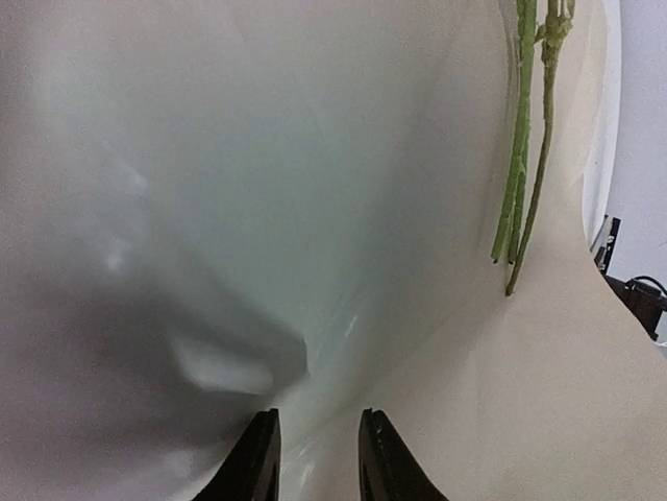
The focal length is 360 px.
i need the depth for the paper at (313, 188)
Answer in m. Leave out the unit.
0.083

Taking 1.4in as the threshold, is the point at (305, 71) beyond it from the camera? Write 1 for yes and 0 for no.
1

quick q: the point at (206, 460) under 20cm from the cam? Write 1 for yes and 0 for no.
1

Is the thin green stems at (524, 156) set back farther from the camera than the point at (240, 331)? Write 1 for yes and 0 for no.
1

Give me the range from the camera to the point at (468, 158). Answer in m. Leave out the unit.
0.125

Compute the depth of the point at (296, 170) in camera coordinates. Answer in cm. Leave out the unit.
7.9

